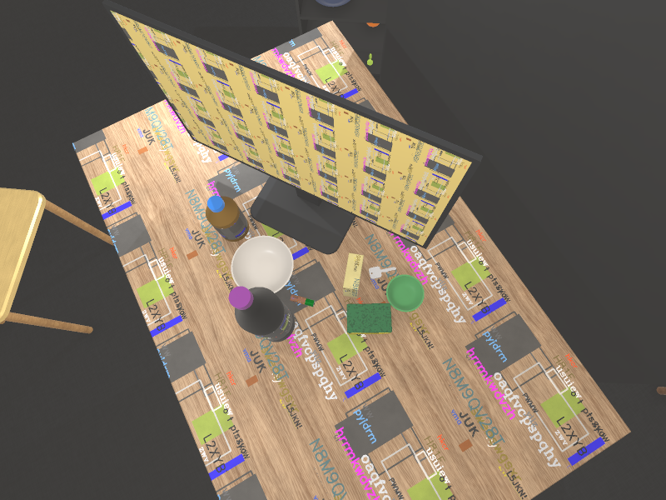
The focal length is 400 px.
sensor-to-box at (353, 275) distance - 77 centimeters.
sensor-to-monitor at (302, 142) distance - 63 centimeters.
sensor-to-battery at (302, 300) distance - 83 centimeters.
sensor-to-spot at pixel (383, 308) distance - 80 centimeters.
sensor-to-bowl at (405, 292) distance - 84 centimeters.
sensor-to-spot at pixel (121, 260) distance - 88 centimeters.
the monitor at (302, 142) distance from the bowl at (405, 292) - 39 centimeters.
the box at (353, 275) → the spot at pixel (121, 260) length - 52 centimeters.
